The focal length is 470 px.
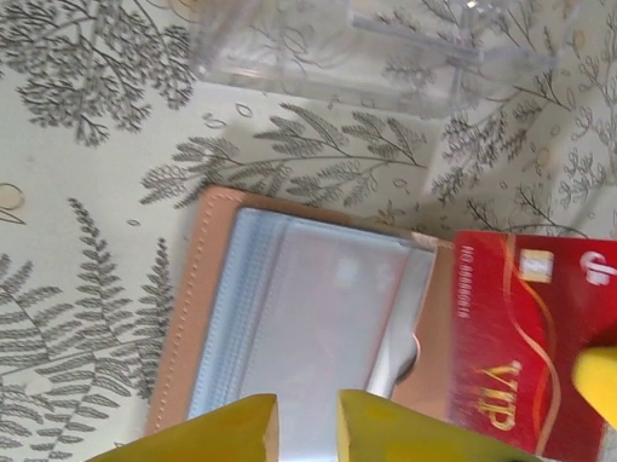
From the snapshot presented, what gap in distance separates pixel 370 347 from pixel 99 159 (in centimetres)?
11.6

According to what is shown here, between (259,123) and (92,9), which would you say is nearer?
(92,9)

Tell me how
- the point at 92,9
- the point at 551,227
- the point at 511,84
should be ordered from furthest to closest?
the point at 551,227 → the point at 511,84 → the point at 92,9

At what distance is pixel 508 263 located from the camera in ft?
0.528

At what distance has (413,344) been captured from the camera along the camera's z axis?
0.197 meters

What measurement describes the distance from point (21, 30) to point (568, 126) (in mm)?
229

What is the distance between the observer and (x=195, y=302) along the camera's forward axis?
0.151 meters

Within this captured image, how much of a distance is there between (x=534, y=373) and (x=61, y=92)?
0.570ft

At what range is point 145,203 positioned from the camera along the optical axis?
0.143 m

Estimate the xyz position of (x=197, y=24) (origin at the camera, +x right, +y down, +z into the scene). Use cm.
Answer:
(-3.2, -6.0, 13.8)

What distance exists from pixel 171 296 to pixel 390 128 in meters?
0.101

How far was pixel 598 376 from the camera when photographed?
0.152 m

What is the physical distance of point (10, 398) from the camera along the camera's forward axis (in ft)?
0.446

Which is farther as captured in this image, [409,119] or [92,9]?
[409,119]

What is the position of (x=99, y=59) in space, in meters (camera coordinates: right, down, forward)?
(-0.057, -0.047, 0.128)

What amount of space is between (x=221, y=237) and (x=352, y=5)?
0.089 meters

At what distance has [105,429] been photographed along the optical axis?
152 mm

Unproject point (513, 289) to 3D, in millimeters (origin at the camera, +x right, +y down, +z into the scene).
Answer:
(70, 20, 162)

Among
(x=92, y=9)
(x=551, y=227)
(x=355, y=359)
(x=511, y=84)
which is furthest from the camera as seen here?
(x=551, y=227)

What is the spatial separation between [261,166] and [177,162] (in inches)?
1.11

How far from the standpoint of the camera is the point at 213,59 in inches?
5.58

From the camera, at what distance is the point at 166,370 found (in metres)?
0.155

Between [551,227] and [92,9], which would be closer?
[92,9]
